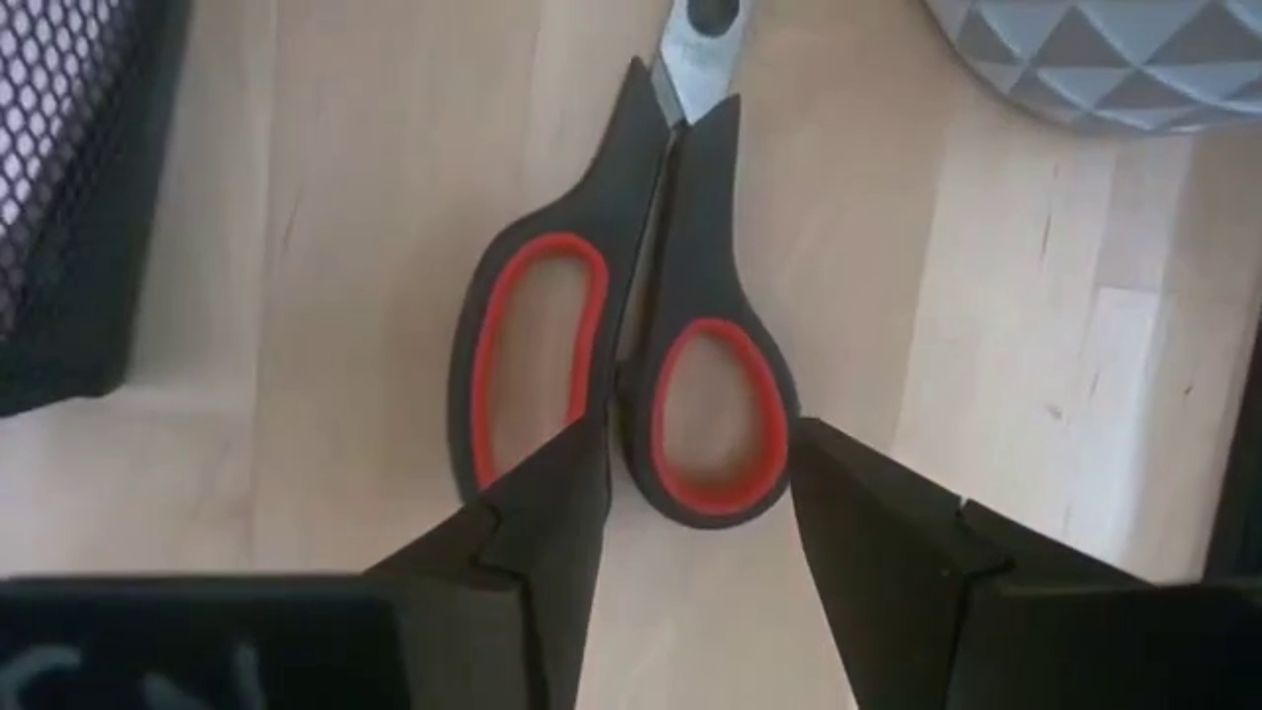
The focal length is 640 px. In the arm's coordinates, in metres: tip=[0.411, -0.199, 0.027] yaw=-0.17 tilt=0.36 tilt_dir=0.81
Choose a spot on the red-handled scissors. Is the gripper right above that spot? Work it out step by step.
Red-handled scissors: at (681, 277)
Spot straight below the gripper: (653, 433)
Gap right in the image ≈ 0.006 m
Gap up in the image ≈ 0.032 m
Image right, in the arm's axes = (cos(yaw), sin(yaw)) = (cos(-0.17), sin(-0.17)) = (0.986, -0.169)
Image up, in the arm's axes = (-sin(yaw), cos(yaw)) = (0.169, 0.986)
Move = gap right × image right + gap up × image up = 0.006 × (0.986, -0.169) + 0.032 × (0.169, 0.986) = (0.011, 0.031) m
New position = tip + move = (0.411, -0.199) + (0.011, 0.031) = (0.422, -0.168) m
Length of the move = √(0.011² + 0.031²) = 0.033 m
Lined up (within 0.02 m)? 0.033 ≥ 0.02, so no
